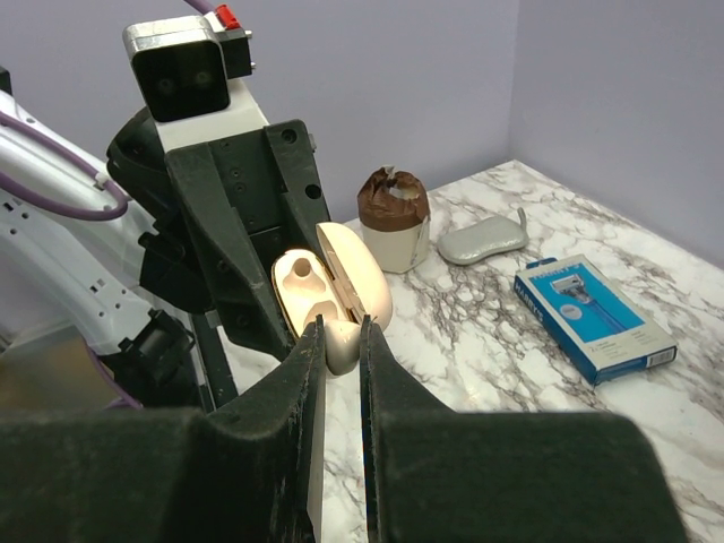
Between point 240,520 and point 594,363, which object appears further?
point 594,363

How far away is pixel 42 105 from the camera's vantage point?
0.589 meters

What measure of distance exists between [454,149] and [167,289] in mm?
732

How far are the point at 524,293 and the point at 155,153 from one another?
0.530 m

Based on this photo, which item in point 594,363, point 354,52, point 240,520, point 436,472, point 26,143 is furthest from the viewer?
point 354,52

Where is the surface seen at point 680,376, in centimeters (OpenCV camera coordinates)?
(38.5, 12.5, 53.6)

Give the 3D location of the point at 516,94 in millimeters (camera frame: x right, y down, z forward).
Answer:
(315, -374, 919)

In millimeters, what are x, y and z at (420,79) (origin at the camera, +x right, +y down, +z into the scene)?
(102, -358, 817)

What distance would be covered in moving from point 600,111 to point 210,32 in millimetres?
741

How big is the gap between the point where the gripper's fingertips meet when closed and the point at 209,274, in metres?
0.108

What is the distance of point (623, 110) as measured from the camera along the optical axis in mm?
719

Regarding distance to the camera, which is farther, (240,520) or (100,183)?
(100,183)

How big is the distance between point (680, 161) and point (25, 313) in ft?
3.524

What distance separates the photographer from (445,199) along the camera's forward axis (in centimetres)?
89.3

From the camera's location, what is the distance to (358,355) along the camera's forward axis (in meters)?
0.147

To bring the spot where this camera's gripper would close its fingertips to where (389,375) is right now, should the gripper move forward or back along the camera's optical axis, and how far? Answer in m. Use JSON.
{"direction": "back", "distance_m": 0.052}

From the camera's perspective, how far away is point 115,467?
32 mm

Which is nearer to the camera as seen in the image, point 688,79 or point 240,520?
point 240,520

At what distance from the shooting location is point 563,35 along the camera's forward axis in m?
0.765

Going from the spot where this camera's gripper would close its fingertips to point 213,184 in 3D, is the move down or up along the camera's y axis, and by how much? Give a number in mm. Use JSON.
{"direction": "up", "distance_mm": 62}

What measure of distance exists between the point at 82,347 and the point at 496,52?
2.959 ft

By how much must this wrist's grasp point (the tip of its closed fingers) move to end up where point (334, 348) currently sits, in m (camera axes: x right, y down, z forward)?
(-0.004, 0.005, -0.003)

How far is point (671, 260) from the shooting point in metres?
0.689

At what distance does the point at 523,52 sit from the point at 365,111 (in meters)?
0.341

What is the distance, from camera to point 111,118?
0.631 metres

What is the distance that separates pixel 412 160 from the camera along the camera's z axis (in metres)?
0.904

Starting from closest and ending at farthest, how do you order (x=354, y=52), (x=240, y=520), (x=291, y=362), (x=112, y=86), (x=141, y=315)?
(x=240, y=520)
(x=291, y=362)
(x=141, y=315)
(x=112, y=86)
(x=354, y=52)
